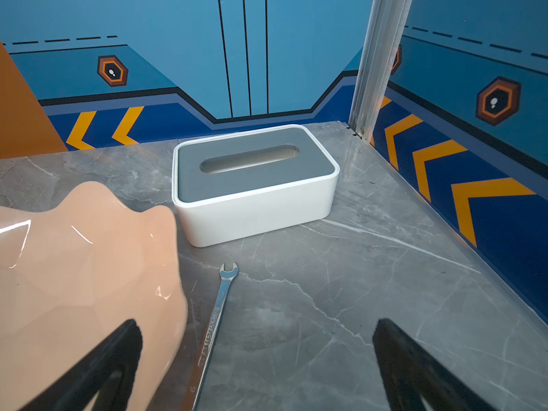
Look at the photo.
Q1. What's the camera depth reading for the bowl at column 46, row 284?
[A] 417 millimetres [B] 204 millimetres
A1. [B] 204 millimetres

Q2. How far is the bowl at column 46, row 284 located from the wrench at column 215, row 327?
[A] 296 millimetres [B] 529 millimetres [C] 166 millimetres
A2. [C] 166 millimetres

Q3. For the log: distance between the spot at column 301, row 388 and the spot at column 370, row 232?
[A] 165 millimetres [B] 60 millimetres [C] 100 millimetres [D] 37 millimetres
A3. [A] 165 millimetres

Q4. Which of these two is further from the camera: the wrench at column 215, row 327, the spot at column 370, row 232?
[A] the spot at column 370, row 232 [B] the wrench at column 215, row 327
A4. [A] the spot at column 370, row 232

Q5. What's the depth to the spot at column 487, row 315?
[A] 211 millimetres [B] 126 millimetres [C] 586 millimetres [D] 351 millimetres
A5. [A] 211 millimetres

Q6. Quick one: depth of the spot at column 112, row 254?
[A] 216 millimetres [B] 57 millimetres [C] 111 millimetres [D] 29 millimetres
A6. [A] 216 millimetres

